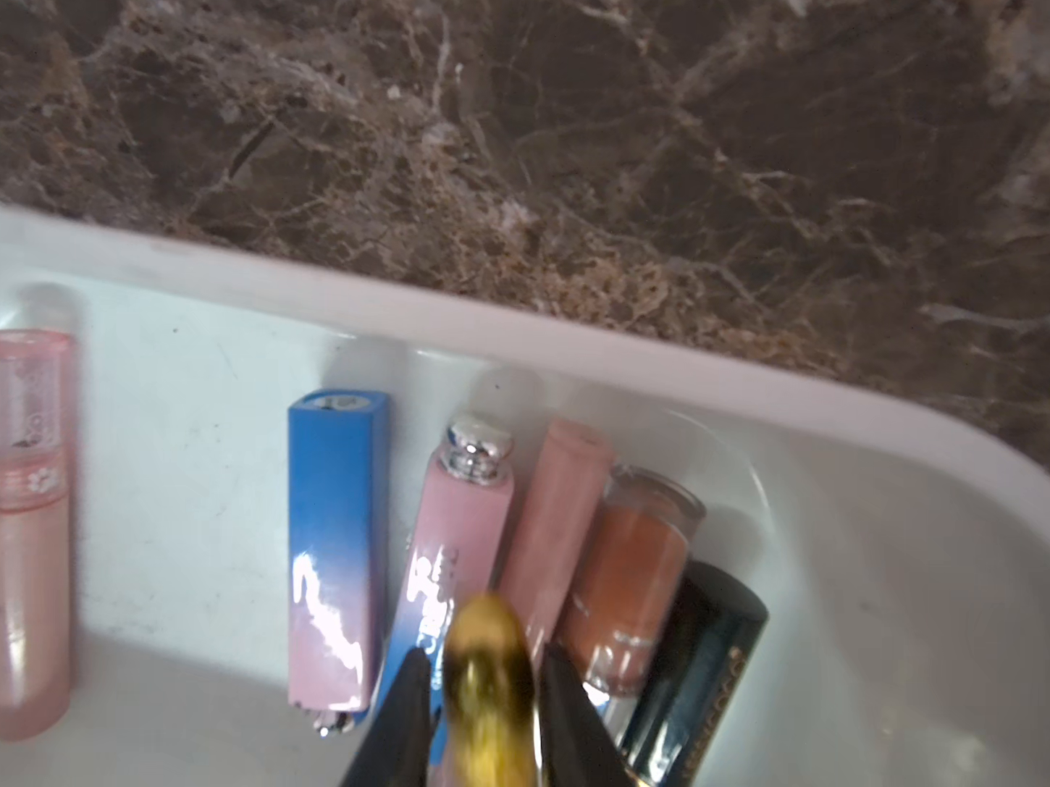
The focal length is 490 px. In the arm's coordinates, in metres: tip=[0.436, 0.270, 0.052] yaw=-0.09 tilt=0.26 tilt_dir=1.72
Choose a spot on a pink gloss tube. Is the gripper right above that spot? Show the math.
Pink gloss tube: at (26, 360)
Where the gripper would land: (485, 631)
Offset right in the picture: about -0.114 m
Offset up in the picture: about 0.043 m
Picture right, in the arm's axes = (cos(yaw), sin(yaw)) = (cos(-0.09), sin(-0.09)) = (0.996, -0.090)
Picture up, in the arm's axes = (-sin(yaw), cos(yaw)) = (0.090, 0.996)
Move = offset right * picture right + offset up * picture up = -0.114 * (0.996, -0.090) + 0.043 * (0.090, 0.996) = (-0.110, 0.053) m
New position = tip + move = (0.436, 0.270) + (-0.110, 0.053) = (0.326, 0.323) m
Distance to move = sqrt((-0.110)^2 + 0.053^2) = 0.122 m
Lined up (within 0.02 m)? 0.122 >= 0.02, so no
